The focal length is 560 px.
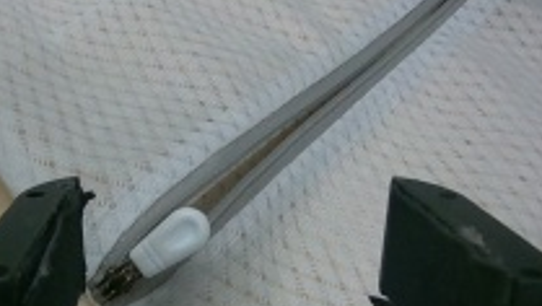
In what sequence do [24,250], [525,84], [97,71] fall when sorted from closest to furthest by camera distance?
[24,250] < [97,71] < [525,84]

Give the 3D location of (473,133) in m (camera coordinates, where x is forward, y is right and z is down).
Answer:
(0.205, 0.068, -0.006)

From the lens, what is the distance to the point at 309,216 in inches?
6.69

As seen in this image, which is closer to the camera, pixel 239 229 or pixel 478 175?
pixel 239 229

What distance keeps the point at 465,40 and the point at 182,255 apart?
14.8 centimetres

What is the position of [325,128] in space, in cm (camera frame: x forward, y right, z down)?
(19.0, 1.7, -0.8)

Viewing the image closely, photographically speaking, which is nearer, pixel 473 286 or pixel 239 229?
pixel 473 286

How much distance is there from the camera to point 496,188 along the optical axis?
0.194 m

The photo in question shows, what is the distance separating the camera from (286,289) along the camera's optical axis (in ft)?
0.509

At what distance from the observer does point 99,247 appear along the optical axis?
0.464 feet

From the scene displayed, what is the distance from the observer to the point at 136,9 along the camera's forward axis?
0.198 meters

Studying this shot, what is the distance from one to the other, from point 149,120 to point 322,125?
57mm

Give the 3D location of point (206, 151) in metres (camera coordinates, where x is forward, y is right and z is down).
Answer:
(0.171, -0.020, 0.000)

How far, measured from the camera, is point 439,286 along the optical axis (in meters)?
0.086

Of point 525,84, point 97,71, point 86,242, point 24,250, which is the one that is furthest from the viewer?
point 525,84

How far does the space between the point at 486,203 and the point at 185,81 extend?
0.104 meters

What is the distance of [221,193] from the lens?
0.165 metres

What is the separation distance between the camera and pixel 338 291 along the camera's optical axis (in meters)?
0.159

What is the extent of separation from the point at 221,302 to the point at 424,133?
0.095m

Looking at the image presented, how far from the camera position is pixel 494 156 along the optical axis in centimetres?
20.2

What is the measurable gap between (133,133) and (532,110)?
14.4cm

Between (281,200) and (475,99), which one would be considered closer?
(281,200)

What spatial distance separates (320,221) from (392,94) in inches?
2.42
